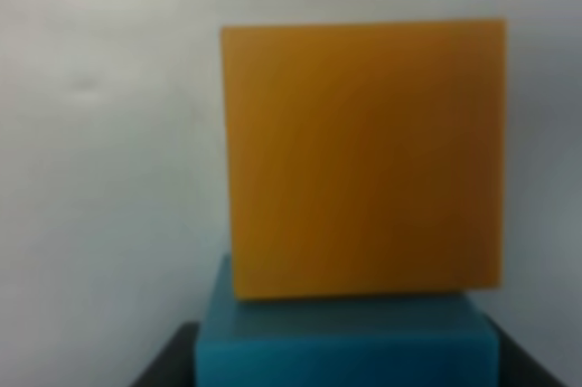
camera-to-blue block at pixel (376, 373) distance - 3.8 inches
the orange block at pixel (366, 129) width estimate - 1.6 inches
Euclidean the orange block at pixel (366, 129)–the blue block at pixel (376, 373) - 1.4 inches
